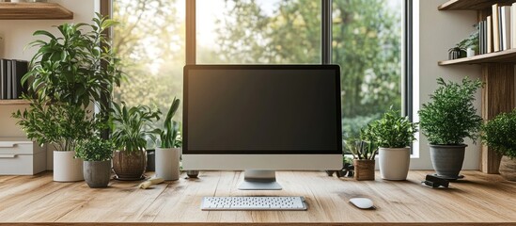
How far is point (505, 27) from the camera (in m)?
2.127
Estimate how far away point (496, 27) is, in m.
2.193
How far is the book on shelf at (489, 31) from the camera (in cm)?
225.8
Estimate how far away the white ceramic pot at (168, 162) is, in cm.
225.0
